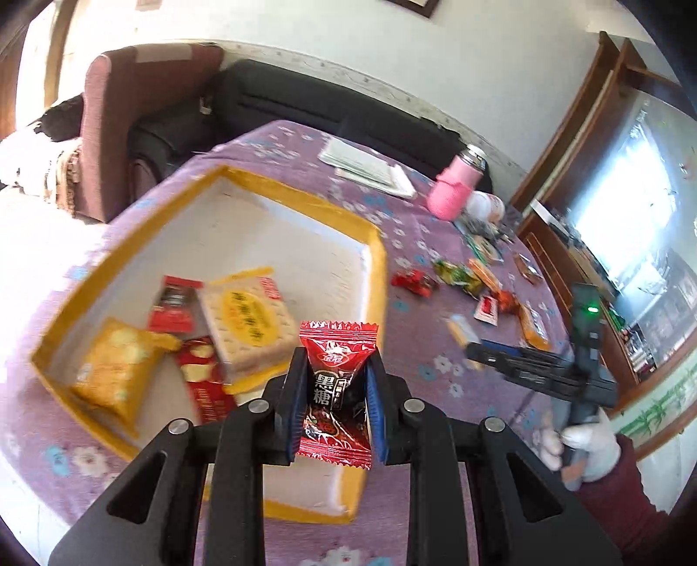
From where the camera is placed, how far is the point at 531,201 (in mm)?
1414

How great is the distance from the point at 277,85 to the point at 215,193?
135.7cm

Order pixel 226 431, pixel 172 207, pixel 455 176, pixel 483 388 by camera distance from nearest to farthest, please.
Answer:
1. pixel 226 431
2. pixel 172 207
3. pixel 483 388
4. pixel 455 176

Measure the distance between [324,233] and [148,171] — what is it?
118.8 cm

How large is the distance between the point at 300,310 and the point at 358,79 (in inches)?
66.93

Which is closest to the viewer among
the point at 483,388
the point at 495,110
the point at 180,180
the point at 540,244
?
the point at 483,388

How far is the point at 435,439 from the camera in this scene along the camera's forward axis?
2.44 inches

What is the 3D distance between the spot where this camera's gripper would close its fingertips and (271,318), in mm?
93

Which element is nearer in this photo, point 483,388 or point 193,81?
point 483,388

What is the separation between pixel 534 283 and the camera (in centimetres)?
55.9

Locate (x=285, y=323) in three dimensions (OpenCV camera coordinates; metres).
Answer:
(-0.040, 0.030, 0.211)

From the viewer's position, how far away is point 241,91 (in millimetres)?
1164

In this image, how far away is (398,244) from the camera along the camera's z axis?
15.99 inches

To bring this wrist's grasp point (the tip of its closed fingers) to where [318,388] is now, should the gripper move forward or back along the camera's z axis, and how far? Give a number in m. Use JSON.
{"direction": "back", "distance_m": 0.022}

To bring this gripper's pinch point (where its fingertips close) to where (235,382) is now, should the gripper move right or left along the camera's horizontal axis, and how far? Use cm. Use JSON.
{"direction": "left", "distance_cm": 6.9}

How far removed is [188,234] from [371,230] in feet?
0.707

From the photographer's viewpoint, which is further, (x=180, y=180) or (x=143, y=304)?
(x=180, y=180)

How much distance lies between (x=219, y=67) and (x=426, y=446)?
1.961m

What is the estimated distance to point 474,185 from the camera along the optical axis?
0.500 m

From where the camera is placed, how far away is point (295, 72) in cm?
122.3

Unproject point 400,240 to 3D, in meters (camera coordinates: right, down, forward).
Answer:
(0.105, -0.072, 0.417)

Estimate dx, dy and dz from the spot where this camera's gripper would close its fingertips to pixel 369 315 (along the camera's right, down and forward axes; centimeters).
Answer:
(3.3, -0.6, 12.5)

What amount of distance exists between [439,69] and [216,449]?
6.385ft

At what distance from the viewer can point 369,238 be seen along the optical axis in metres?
0.335

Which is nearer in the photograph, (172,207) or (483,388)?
(172,207)

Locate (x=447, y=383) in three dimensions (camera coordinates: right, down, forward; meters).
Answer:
(0.122, 0.107, 0.261)

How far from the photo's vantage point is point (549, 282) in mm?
1019
